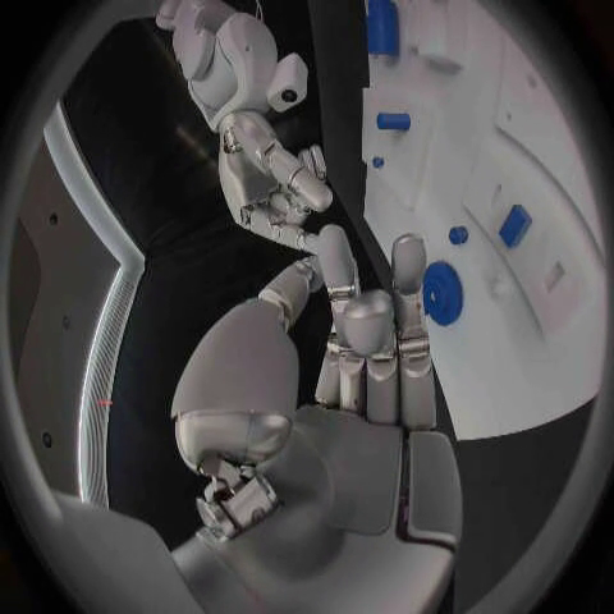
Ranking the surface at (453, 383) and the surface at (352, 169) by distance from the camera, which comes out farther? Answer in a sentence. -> Between the surface at (453, 383) and the surface at (352, 169), the one lying at greater depth is the surface at (352, 169).
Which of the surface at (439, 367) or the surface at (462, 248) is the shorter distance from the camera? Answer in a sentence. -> In the depth comparison of the surface at (439, 367) and the surface at (462, 248), the closer one is the surface at (462, 248).
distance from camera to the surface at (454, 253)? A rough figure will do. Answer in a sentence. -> The distance between the lens and the surface at (454, 253) is 6 in.
